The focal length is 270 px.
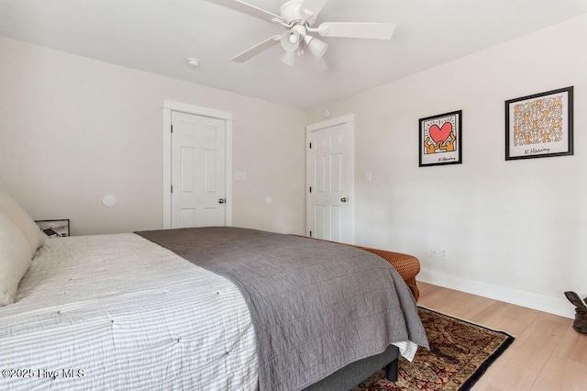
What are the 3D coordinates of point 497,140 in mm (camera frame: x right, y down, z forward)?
(1903, -509, 2510)

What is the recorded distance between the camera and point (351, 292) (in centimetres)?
109

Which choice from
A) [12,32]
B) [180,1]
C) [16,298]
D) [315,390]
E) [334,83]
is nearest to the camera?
[16,298]

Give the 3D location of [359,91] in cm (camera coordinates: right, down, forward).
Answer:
(89, -140, 361)

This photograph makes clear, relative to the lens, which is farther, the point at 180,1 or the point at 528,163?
the point at 528,163

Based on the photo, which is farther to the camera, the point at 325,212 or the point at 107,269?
the point at 325,212

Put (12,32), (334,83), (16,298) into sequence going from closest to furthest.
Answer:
1. (16,298)
2. (12,32)
3. (334,83)

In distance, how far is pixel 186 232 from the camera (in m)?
2.17

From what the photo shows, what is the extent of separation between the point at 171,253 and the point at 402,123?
2.90 meters

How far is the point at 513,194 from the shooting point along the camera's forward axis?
7.93ft

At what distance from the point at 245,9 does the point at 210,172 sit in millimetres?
2240

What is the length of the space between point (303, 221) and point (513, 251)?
8.92 feet

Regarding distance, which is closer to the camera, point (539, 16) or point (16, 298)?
point (16, 298)

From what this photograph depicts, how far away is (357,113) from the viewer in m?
3.70

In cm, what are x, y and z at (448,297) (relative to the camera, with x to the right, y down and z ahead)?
(147, 97, 255)

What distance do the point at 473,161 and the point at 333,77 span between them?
176 centimetres

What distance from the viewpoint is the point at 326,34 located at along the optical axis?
1.86 m

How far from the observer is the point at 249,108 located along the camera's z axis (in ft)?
12.6

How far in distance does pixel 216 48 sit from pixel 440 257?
10.2 feet

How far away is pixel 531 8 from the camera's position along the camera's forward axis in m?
2.00

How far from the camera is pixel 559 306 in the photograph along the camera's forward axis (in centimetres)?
217

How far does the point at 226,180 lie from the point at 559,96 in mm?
3433

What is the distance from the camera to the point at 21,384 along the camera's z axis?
52 cm
